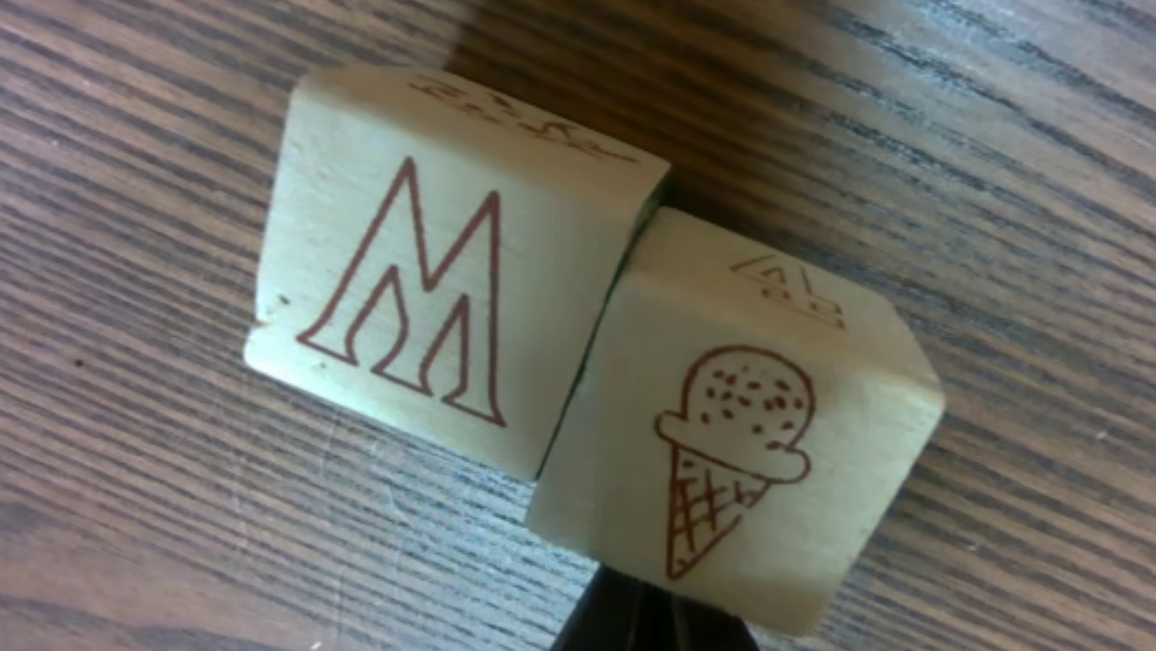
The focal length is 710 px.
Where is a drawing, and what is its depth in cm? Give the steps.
Location: (743, 413)
Edge pixels: (672, 465), (807, 454)
Span in pixels = sqrt((807 - 672)^2 + (465 - 454)^2) = 135 px
Physical span: about 1.2 cm
Depth = focal length * physical span / span in pixels = 710 * 1.2 / 135 = 6.3 cm
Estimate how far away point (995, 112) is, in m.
0.079
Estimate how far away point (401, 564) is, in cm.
11.1
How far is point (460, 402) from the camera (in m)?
0.064
